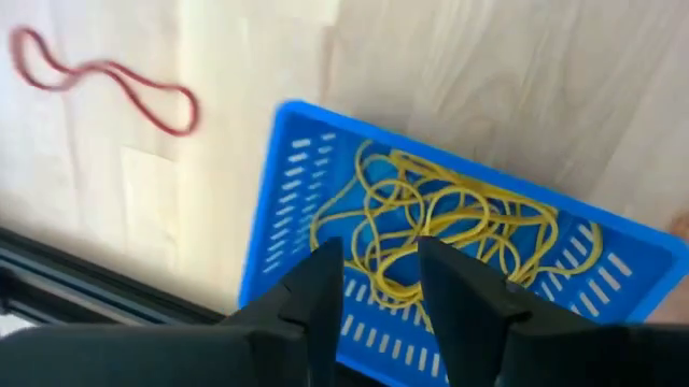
Input: How far does the camera sit from the point at <629, 71>?
Output: 0.146 m or so.
Input: How far does the camera sit from the point at <417, 234>?
Output: 0.194 m or so.
Input: How far does the camera sit from the point at <339, 147>?
Output: 0.188 m or so.
Input: How far does the camera sit from the point at <41, 76>?
Output: 0.238 m or so.
Input: How far does the camera sit from the point at <30, 130>?
Output: 0.258 m or so.
Input: How far does the camera sit from the point at <405, 339>?
Output: 0.185 m or so.
Input: What's the camera's distance to the point at <510, 97>?
Output: 0.162 m.
Input: Measure the straight-line distance from the point at <405, 339> to the point at <41, 76>.
Output: Approximately 0.294 m.
